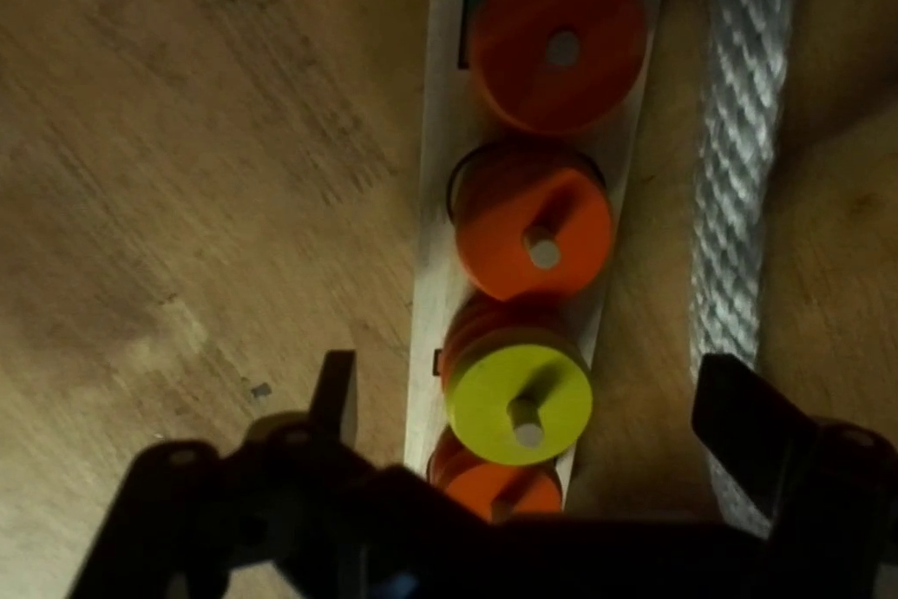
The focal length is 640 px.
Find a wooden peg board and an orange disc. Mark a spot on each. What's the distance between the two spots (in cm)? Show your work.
Wooden peg board: at (459, 127), depth ≈ 15.8 cm
Orange disc: at (559, 23), depth ≈ 12.9 cm
Gap across the image ≈ 2.3 cm
Depth gap = 15.8 - 12.9 = 2.9 cm
Distance = √(gap across the image² + depth gap²) = √(2.3² + 2.9²) = 3.7 cm
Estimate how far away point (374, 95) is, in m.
0.17
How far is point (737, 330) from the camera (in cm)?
18.0
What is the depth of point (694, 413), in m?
0.16
